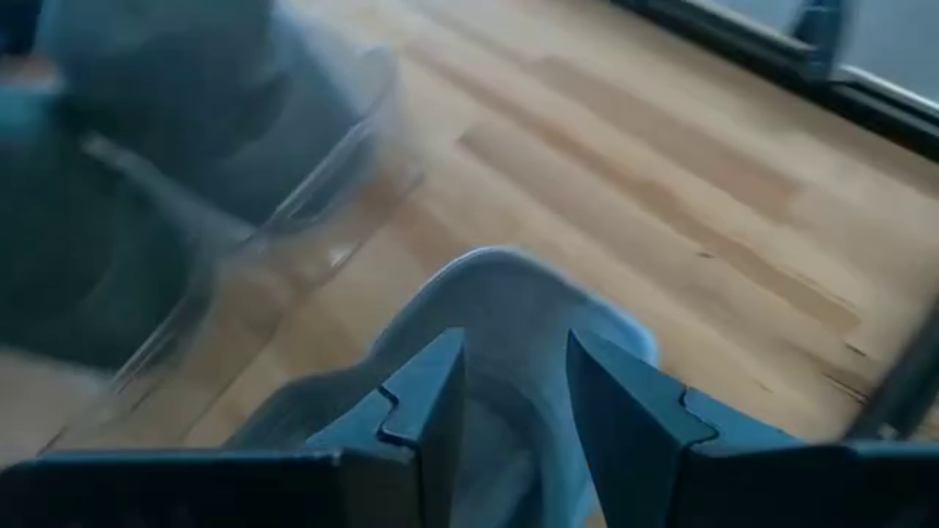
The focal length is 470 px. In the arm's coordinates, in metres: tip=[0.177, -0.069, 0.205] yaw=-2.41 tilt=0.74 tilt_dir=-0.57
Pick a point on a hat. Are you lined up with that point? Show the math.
Hat: at (505, 294)
Going straight down, the gripper lands at: (572, 400)
Offset right in the picture ≈ -0.038 m
Offset up in the picture ≈ 0.068 m
Picture right, in the arm's axes = (cos(yaw), sin(yaw)) = (cos(-2.41), sin(-2.41)) = (-0.744, -0.668)
Picture up, in the arm's axes = (-sin(yaw), cos(yaw)) = (0.668, -0.744)
Move = offset right · picture right + offset up · picture up = -0.038 · (-0.744, -0.668) + 0.068 · (0.668, -0.744) = (0.074, -0.025) m
New position = tip + move = (0.177, -0.069) + (0.074, -0.025) = (0.251, -0.094) m
Distance to move = √(0.074² + (-0.025)²) = 0.078 m
Lined up (within 0.02 m)? 0.078 ≥ 0.02, so no
